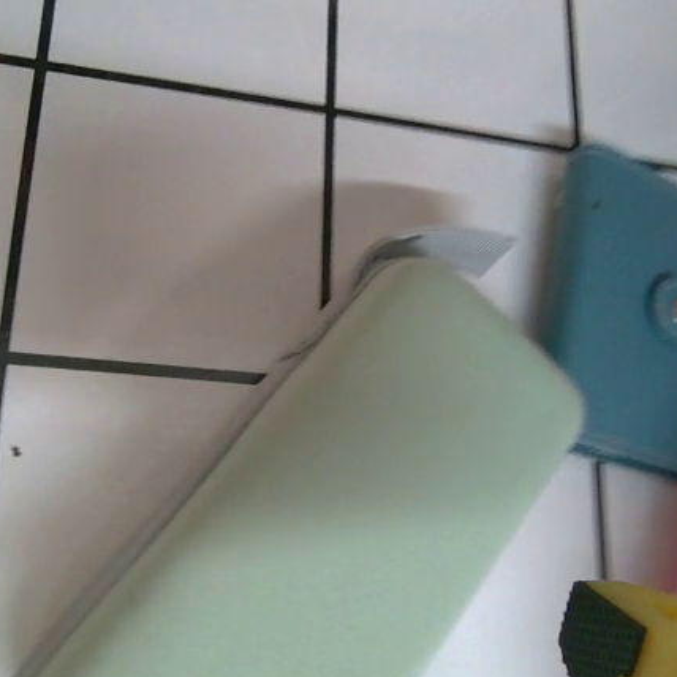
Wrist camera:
Reading the camera's view from left to right, is the gripper reached after the blue wallet at (x=650, y=339)?
[A] yes
[B] no
Answer: [B] no
If a pan meant to centre the blue wallet at (x=650, y=339) went the wrong way, which edge of the view would the blue wallet at (x=650, y=339) drift toward, left or right?
[A] right
[B] left
Answer: [A] right
